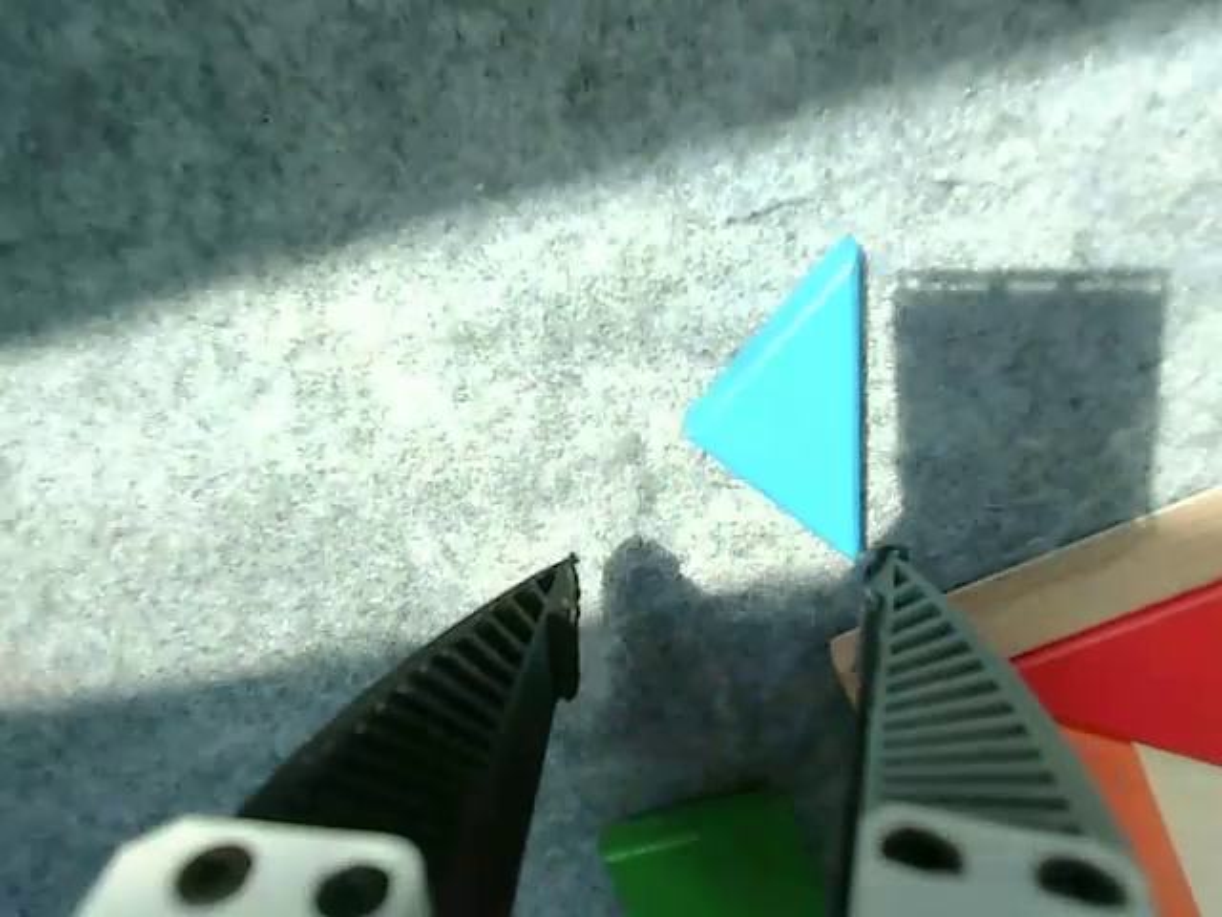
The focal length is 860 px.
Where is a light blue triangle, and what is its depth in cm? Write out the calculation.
Location: (802, 409)
Endpoints: (699, 398), (865, 398)
Size in pixels = 865 - 699 = 166 px
Real size ≈ 2.4 cm
Depth = focal length × real size / size in pixels = 860 × 2.4 / 166 = 12.4 cm
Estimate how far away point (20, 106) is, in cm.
11.6
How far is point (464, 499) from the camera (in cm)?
13.8
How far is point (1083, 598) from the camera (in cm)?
13.0
